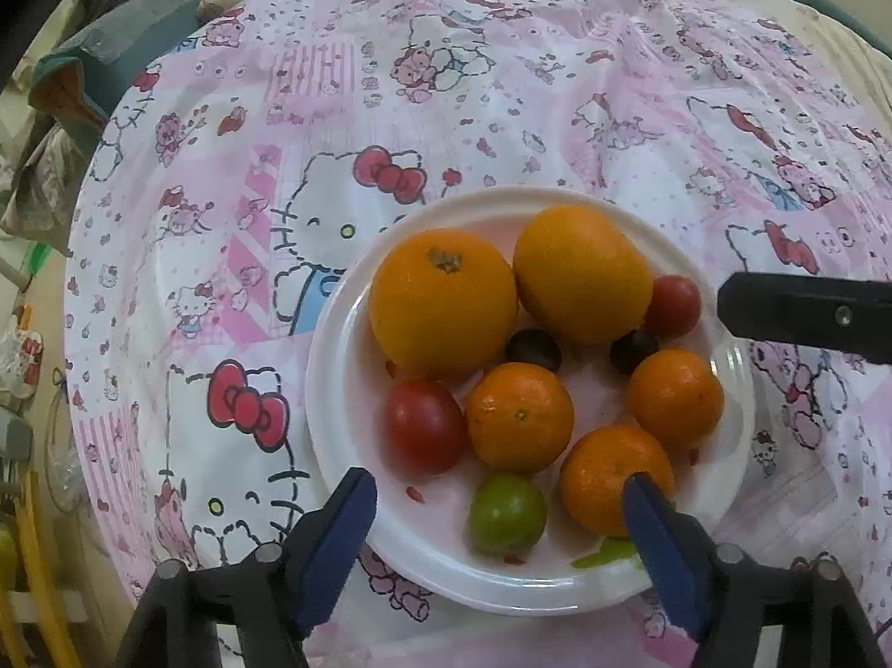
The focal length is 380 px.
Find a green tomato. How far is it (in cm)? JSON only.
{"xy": [507, 519], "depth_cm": 13.0}
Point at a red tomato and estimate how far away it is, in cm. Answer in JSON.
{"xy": [424, 426], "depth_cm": 14.2}
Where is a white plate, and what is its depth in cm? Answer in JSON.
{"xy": [421, 538], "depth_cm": 13.1}
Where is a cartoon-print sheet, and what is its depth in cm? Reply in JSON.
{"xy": [334, 106], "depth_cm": 22.3}
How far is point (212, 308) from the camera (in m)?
0.154
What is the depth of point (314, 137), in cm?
21.1
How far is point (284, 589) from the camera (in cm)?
6.3
